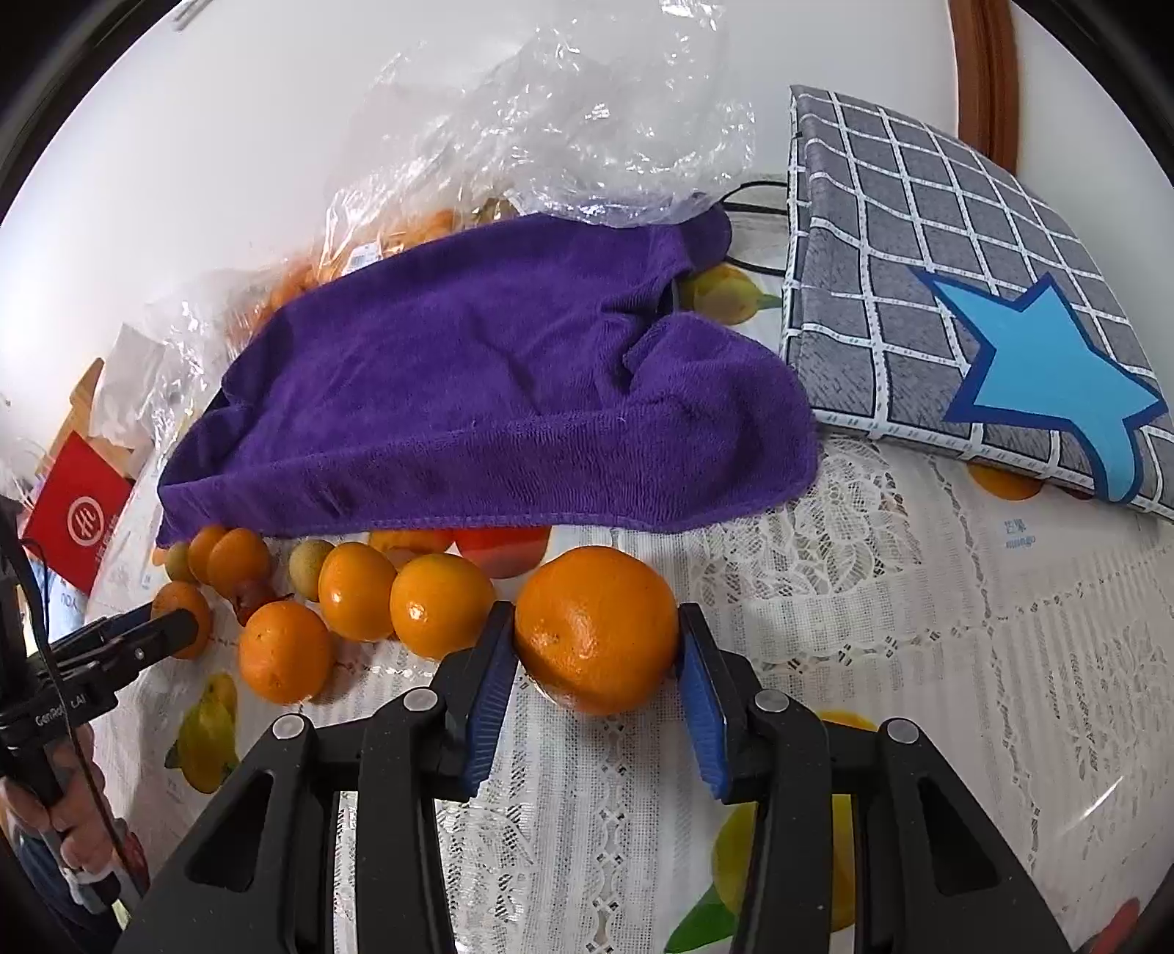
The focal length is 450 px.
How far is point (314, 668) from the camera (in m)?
0.13
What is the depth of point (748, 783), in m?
0.06
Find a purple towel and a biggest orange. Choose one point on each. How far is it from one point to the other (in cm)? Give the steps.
Purple towel: at (495, 376), depth: about 20.2 cm
Biggest orange: at (596, 614), depth: about 9.6 cm
Gap across the image: about 9.5 cm
Depth gap = 20.2 - 9.6 = 10.6 cm
Straight-line distance = sqrt(gap across the image^2 + depth gap^2) = sqrt(9.5^2 + 10.6^2) = 14.2 cm
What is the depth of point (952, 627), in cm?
10.3
